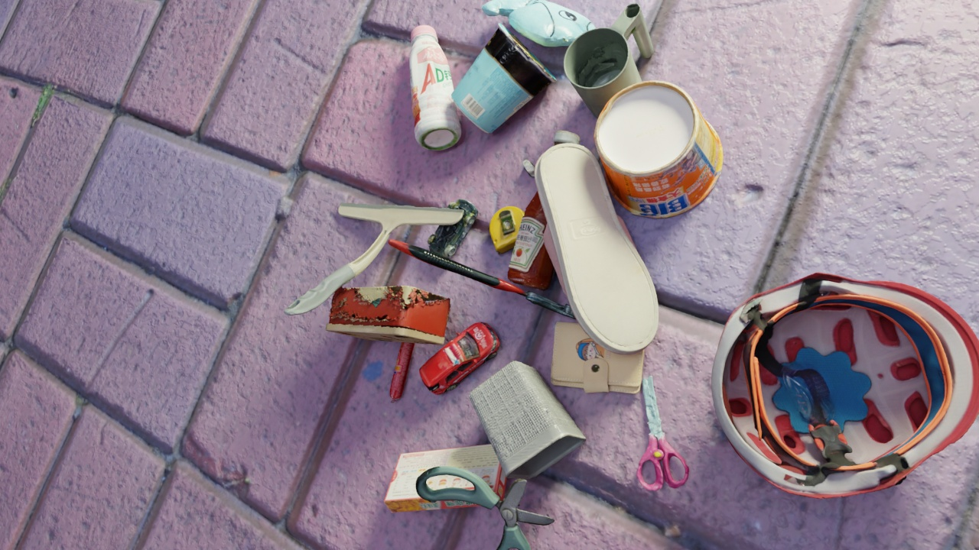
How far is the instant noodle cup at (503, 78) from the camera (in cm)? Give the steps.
Opposite edges: (460, 112), (526, 48)
Real size across the view ≈ 12.8 cm
Size in the image = sqrt((526 - 460)^2 + (112 - 48)^2) = 92 px
Focal length ≈ 700 px
Depth = focal length * real size / size in the image = 700 * 12.8 / 92 = 97.4 cm
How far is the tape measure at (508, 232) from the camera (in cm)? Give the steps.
Opposite edges: (513, 205), (498, 253)
Real size across the view ≈ 6.8 cm
Size in the image = sqrt((513 - 498)^2 + (253 - 205)^2) = 50 px
Depth = focal length * real size / size in the image = 700 * 6.8 / 50 = 95.2 cm
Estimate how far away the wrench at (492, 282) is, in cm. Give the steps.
Opposite edges: (387, 241), (573, 314)
Real size across the view ≈ 25.7 cm
Size in the image = sqrt((573 - 387)^2 + (314 - 241)^2) = 200 px
Depth = focal length * real size / size in the image = 700 * 25.7 / 200 = 90.0 cm
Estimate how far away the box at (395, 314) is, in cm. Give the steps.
Opposite edges: (330, 309), (447, 318)
Real size across the view ≈ 16.0 cm
Size in the image = sqrt((447 - 330)^2 + (318 - 309)^2) = 117 px
Depth = focal length * real size / size in the image = 700 * 16.0 / 117 = 95.7 cm
